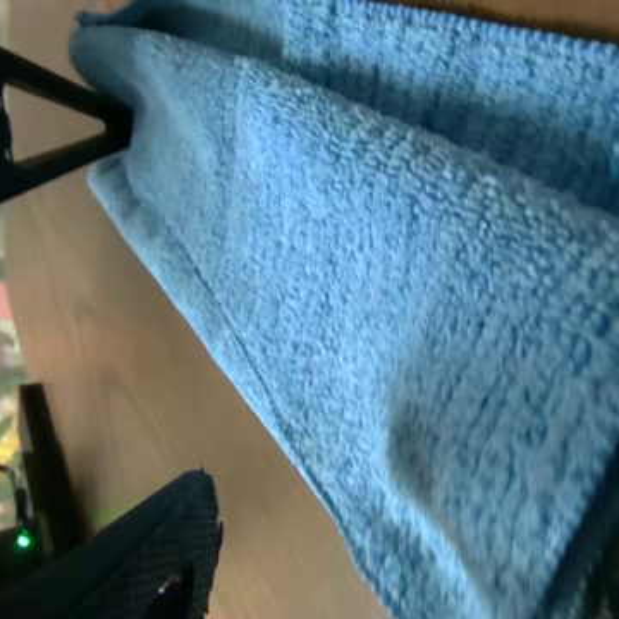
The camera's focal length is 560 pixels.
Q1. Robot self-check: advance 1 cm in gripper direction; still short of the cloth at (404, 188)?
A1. Yep.

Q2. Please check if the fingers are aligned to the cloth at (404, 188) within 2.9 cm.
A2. Nope.

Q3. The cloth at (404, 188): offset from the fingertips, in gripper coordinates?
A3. 0.2 cm to the right, then 4.8 cm up, then 3.2 cm forward.

